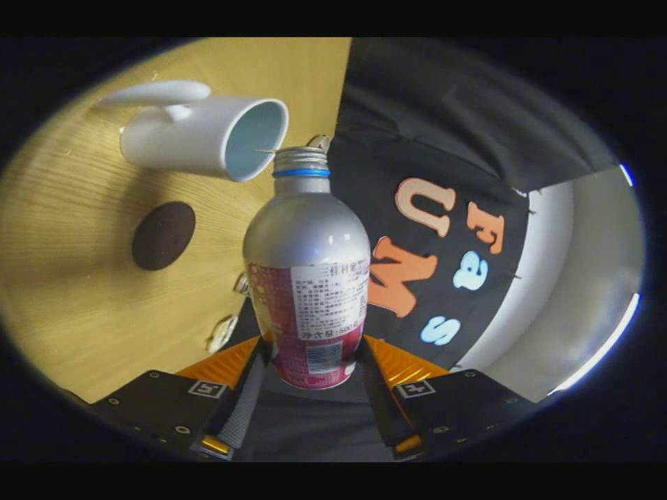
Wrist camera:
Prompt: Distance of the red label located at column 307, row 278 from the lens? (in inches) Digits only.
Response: 3.5

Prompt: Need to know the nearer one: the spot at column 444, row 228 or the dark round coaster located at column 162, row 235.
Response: dark round coaster located at column 162, row 235

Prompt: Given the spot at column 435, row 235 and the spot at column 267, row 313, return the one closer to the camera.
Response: spot at column 267, row 313

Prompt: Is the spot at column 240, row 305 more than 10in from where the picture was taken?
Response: Yes

